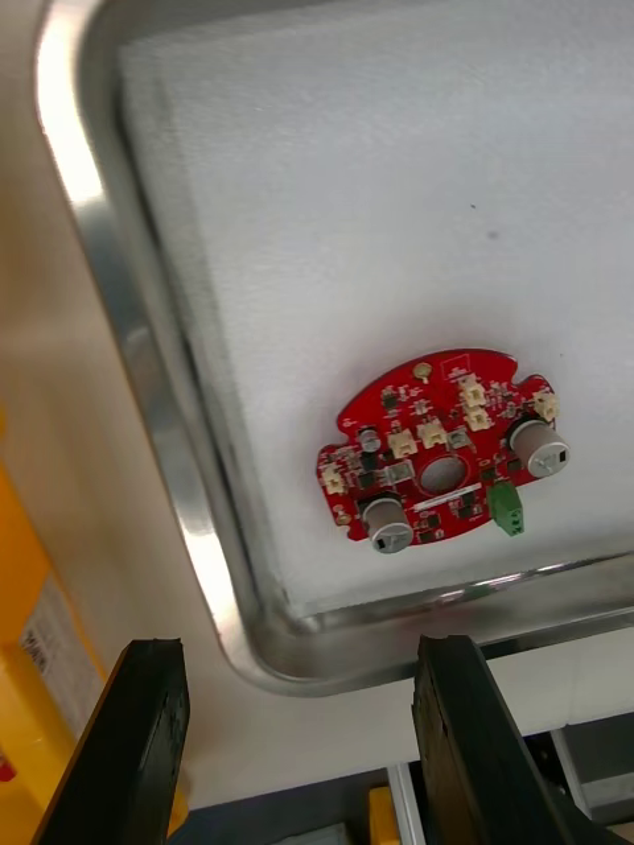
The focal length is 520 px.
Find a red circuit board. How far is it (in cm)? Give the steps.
Position in the image: (408, 409)
Opposite edges: (322, 489), (541, 408)
Span in the image = sqrt((541 - 322)^2 + (489 - 408)^2) = 233 px
Real span ≈ 8.5 cm
Depth = focal length * real span / span in the image = 520 * 8.5 / 233 = 19.0 cm
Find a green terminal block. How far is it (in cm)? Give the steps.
Position in the image: (505, 506)
Opposite edges: (499, 483), (512, 535)
Span in the image = sqrt((512 - 499)^2 + (535 - 483)^2) = 54 px
Real span ≈ 2.2 cm
Depth = focal length * real span / span in the image = 520 * 2.2 / 54 = 21.2 cm
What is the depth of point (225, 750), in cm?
27.5
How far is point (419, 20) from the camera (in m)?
0.15
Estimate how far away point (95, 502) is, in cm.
20.4
